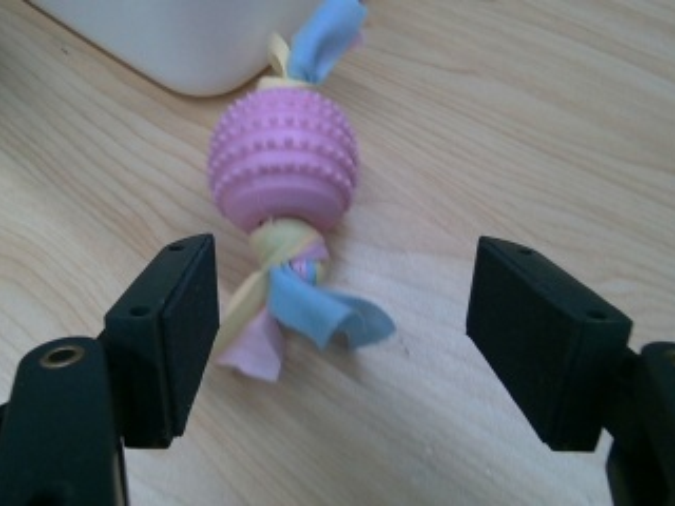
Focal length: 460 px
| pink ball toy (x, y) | (x=283, y=159) |
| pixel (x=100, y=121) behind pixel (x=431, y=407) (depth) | 5.1 centimeters |
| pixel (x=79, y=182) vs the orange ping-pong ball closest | not in frame |
